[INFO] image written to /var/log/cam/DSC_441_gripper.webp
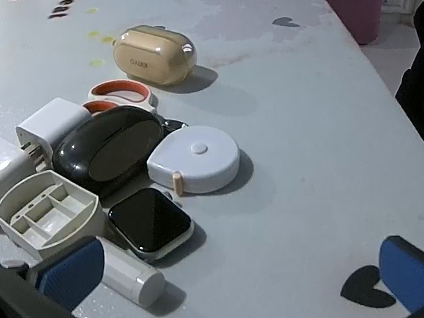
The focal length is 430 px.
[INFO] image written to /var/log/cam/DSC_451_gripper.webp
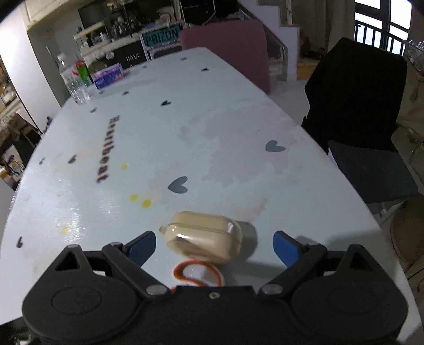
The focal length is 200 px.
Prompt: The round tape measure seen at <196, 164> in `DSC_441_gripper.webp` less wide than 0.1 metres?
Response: yes

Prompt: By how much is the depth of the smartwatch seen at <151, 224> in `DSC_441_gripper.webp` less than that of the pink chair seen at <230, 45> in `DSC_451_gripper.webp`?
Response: 1.055 metres

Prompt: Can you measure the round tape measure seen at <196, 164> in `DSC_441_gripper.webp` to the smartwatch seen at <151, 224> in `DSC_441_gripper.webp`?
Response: 0.050 metres

